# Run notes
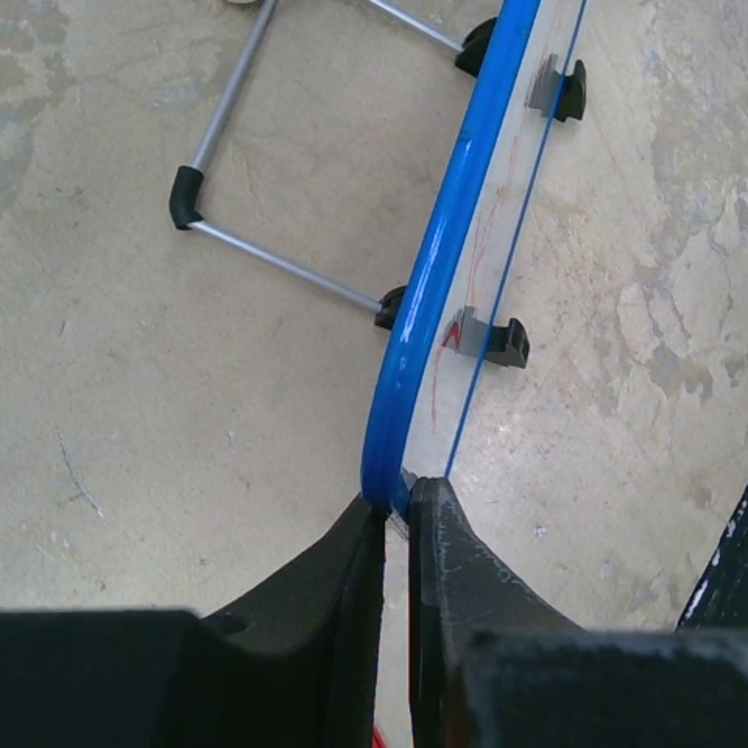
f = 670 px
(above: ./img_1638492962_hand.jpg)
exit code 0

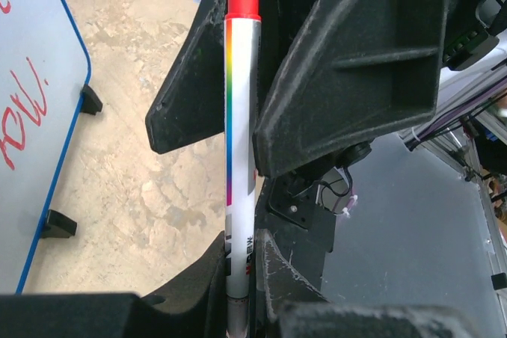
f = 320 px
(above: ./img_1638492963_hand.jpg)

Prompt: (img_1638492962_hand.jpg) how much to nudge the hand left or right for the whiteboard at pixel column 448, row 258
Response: 0.8 cm right

